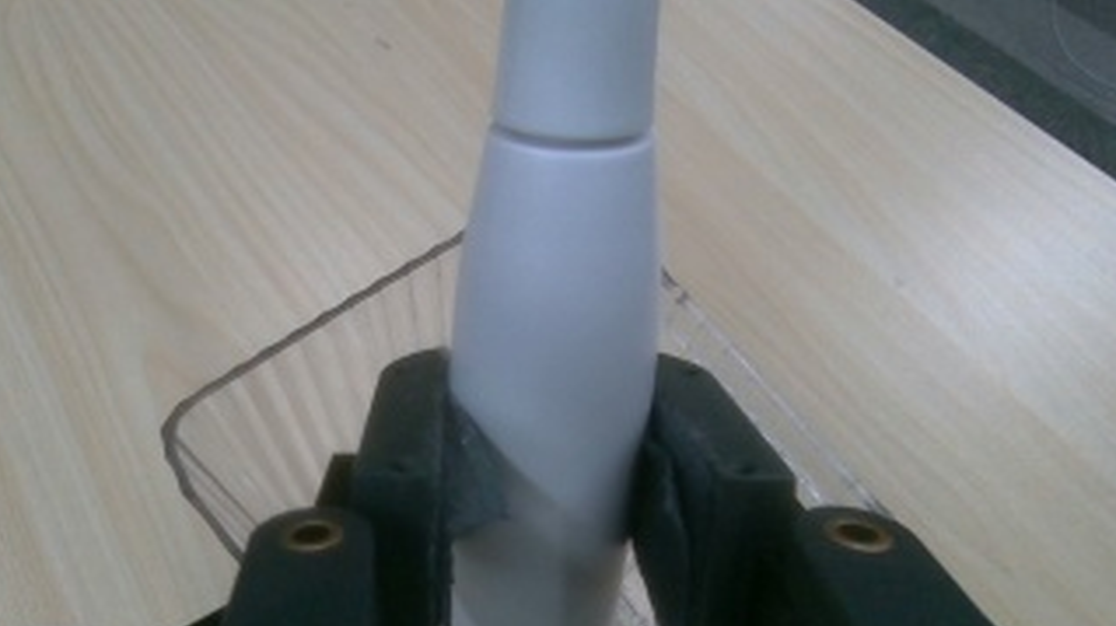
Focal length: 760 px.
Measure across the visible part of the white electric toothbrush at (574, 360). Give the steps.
True size ≈ 2.3 cm
Edges: (452, 356), (651, 363)
Apparent size = sqrt((651 - 452)^2 + (363 - 356)^2) = 199 px
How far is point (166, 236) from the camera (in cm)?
28.6
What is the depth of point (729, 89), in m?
0.333
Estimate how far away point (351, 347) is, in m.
0.151
